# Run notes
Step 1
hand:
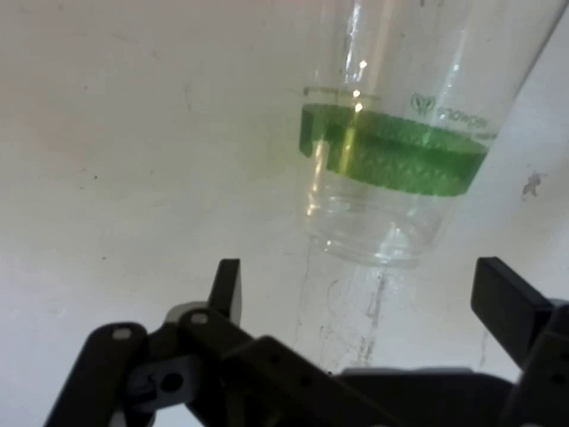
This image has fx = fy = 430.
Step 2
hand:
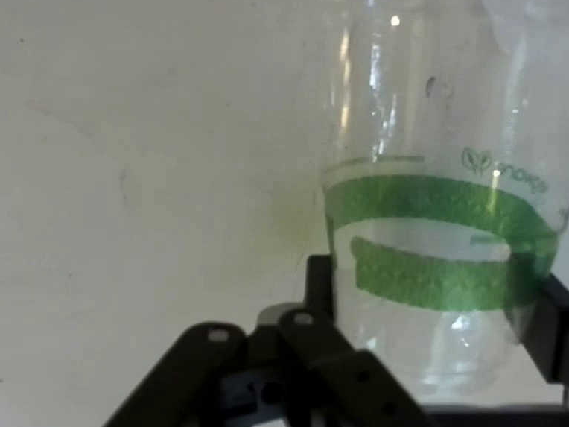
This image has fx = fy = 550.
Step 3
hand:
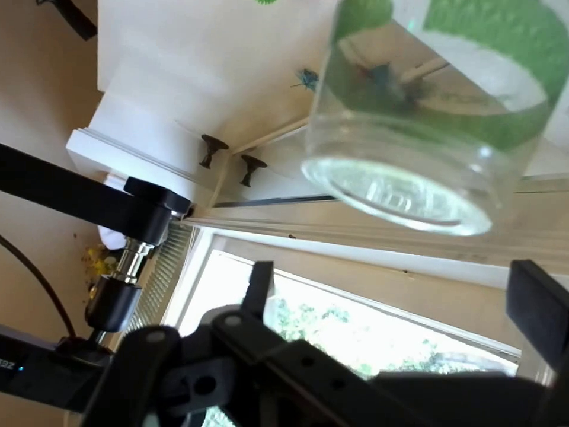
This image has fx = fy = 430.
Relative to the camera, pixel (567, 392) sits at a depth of 3 inches.
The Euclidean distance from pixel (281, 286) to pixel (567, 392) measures 32 inches.
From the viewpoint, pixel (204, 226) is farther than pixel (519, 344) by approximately 31 inches.
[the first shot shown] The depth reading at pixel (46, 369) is 8 inches.
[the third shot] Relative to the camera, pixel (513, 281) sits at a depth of 6 inches.
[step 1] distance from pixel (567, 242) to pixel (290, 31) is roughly 7 inches
